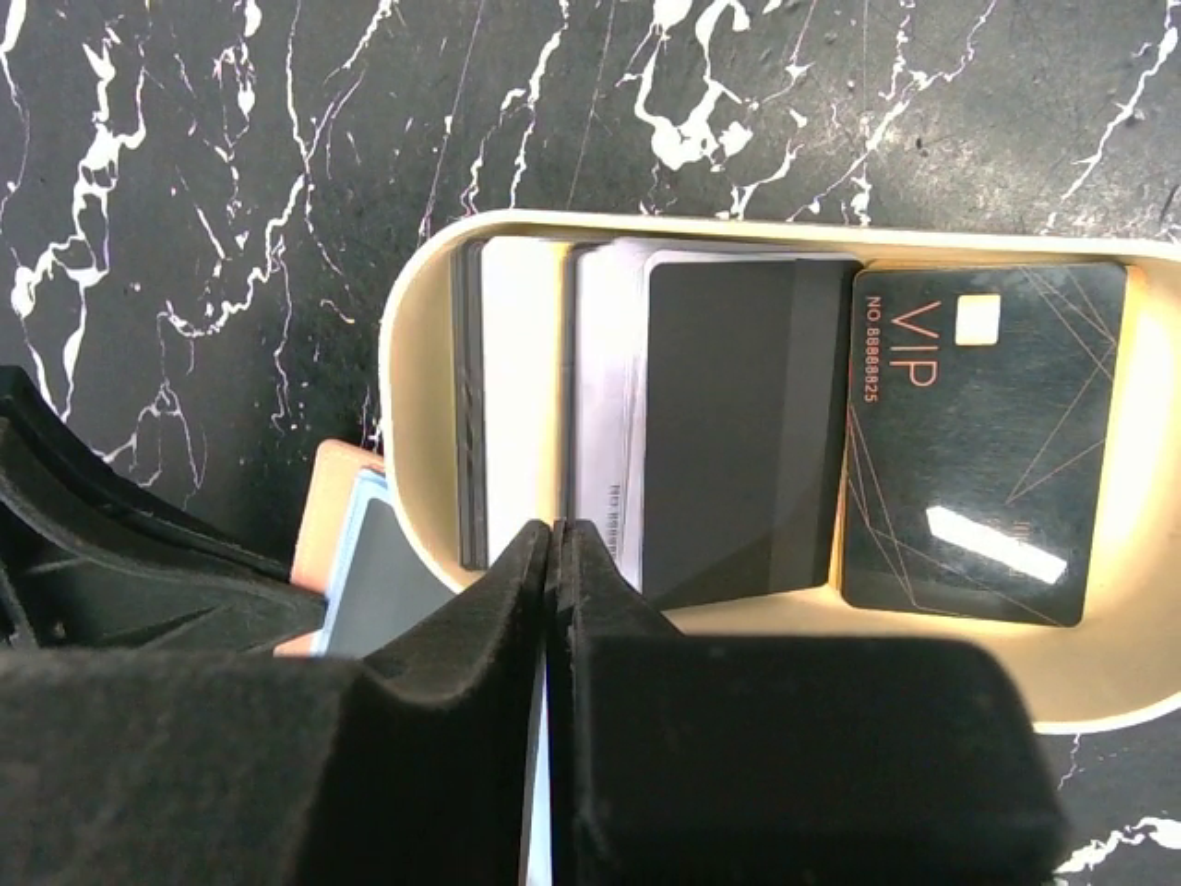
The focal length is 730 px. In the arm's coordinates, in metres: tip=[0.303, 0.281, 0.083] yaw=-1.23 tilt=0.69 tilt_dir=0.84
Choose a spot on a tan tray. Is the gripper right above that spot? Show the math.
Tan tray: pixel (1097, 674)
Going straight down, the gripper lands at: (577, 508)
Error right in the picture: about 0.107 m
Error up in the picture: about -0.024 m
Picture right, in the arm's axes = (cos(yaw), sin(yaw)) = (cos(-1.23), sin(-1.23)) = (0.334, -0.942)
Picture up, in the arm's axes = (-sin(yaw), cos(yaw)) = (0.942, 0.334)
Move = error right * picture right + error up * picture up = 0.107 * (0.334, -0.942) + (-0.024) * (0.942, 0.334) = (0.013, -0.109) m
New position = tip + move = (0.303, 0.281) + (0.013, -0.109) = (0.316, 0.172) m
Length of the move = sqrt(0.013^2 + (-0.109)^2) = 0.110 m
Lined up (within 0.02 m)? 0.110 >= 0.02, so no
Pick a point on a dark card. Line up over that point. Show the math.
Dark card: pixel (982, 364)
Going straight down, the gripper lands at: (577, 508)
Error right in the picture: about 0.079 m
Error up in the picture: about 0.035 m
Picture right, in the arm's axes = (cos(yaw), sin(yaw)) = (cos(-1.23), sin(-1.23)) = (0.334, -0.942)
Picture up, in the arm's axes = (-sin(yaw), cos(yaw)) = (0.942, 0.334)
Move = error right * picture right + error up * picture up = 0.079 * (0.334, -0.942) + 0.035 * (0.942, 0.334) = (0.059, -0.063) m
New position = tip + move = (0.303, 0.281) + (0.059, -0.063) = (0.362, 0.218) m
Length of the move = sqrt(0.059^2 + (-0.063)^2) = 0.086 m
Already lined up (within 0.02 m)? 0.086 >= 0.02, so no
